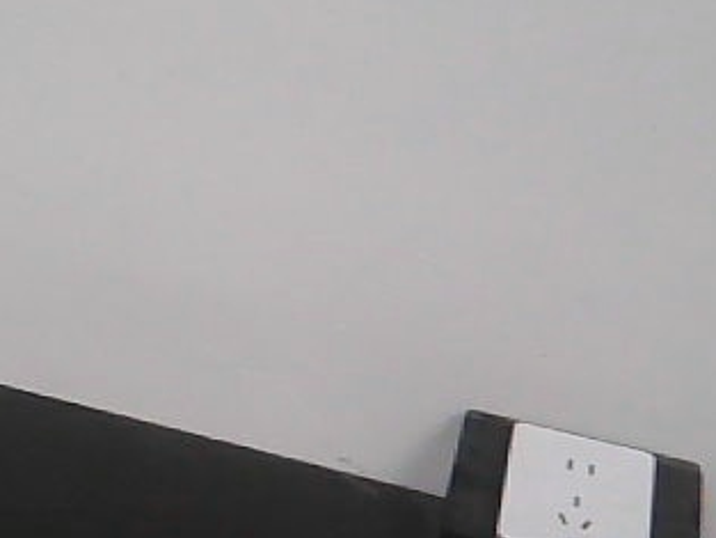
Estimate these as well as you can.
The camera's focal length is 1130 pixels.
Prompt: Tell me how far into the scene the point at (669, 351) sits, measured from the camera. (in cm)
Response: Roughly 73.2 centimetres.

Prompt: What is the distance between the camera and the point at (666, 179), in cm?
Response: Close to 70.5 centimetres.

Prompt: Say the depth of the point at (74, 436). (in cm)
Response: Its depth is about 76.2 centimetres.

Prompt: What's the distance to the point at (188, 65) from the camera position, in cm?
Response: Its depth is about 73.2 centimetres.

